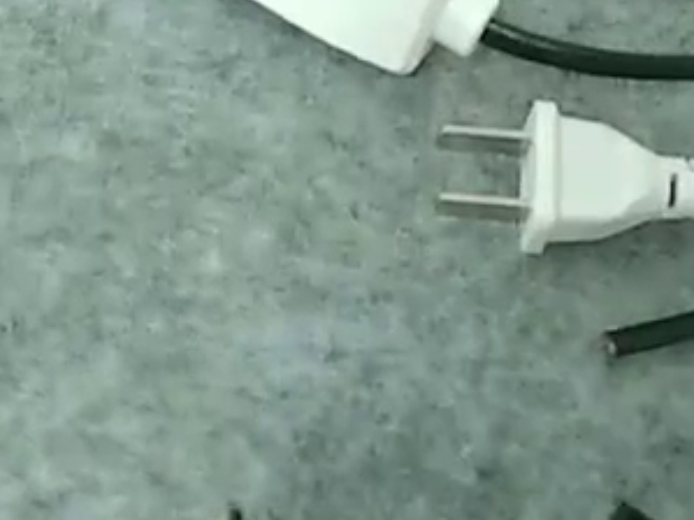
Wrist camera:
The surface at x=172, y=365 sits 17.1 cm from the camera.
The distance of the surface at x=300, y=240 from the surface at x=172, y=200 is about 2.3 cm.
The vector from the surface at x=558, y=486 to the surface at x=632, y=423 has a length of 1.7 cm.
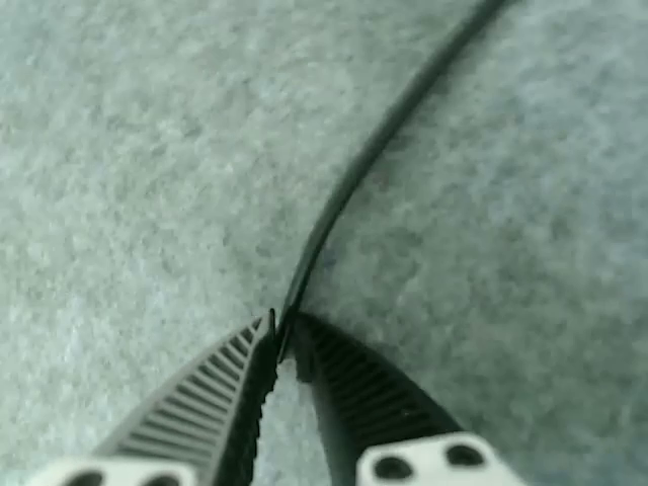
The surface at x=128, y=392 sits 12.6 cm from the camera.
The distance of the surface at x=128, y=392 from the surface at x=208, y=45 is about 9.6 cm.
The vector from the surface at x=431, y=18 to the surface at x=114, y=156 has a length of 9.1 cm.
